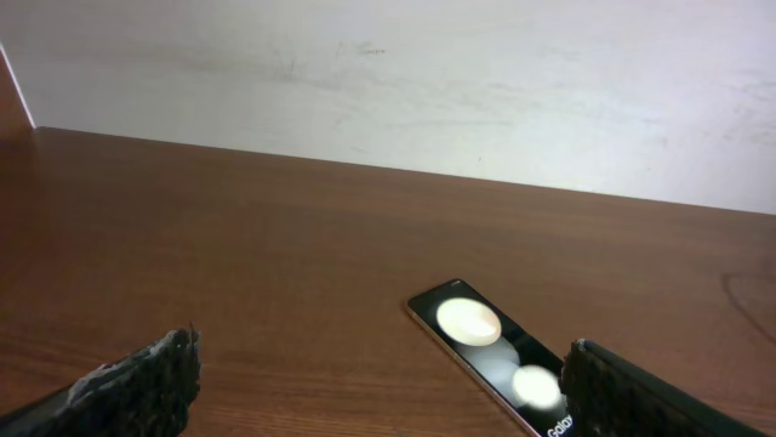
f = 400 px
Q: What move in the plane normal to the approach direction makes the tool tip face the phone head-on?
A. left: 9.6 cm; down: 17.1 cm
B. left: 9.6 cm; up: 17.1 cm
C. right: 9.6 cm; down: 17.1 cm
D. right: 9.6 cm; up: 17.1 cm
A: C. right: 9.6 cm; down: 17.1 cm
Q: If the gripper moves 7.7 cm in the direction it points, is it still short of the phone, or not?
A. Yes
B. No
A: A. Yes
